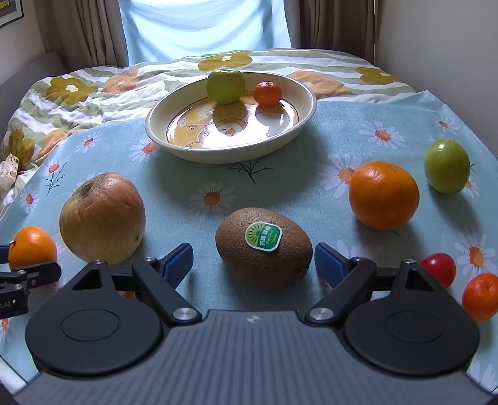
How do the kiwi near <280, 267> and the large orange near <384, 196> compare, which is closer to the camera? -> the kiwi
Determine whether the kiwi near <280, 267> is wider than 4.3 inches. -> nope
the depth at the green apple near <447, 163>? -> 6 inches
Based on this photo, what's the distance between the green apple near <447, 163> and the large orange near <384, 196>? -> 4 inches
